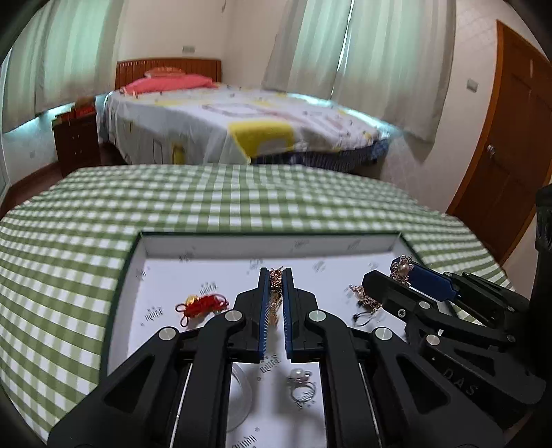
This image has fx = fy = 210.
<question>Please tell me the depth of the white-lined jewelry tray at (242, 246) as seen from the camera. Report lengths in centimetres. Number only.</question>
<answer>22.0</answer>
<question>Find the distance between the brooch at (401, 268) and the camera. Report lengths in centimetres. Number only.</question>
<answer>12.7</answer>
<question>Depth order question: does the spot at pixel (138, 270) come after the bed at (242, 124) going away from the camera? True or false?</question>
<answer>False</answer>
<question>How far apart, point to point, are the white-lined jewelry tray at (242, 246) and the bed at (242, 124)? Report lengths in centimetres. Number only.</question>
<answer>36.5</answer>
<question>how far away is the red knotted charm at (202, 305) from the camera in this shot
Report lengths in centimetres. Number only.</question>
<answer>16.5</answer>
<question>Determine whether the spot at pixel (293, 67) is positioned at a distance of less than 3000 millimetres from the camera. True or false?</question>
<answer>True</answer>
